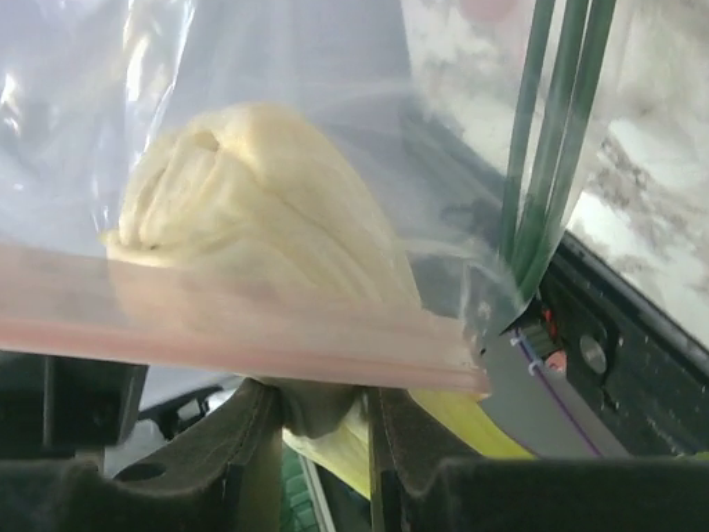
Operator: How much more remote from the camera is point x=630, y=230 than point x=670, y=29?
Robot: 0.078 m.
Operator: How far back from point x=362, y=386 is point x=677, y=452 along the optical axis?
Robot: 0.227 m.
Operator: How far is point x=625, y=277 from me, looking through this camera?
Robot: 0.339 m.
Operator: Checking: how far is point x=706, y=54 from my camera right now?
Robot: 0.226 m.
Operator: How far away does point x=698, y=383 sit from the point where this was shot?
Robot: 0.306 m.
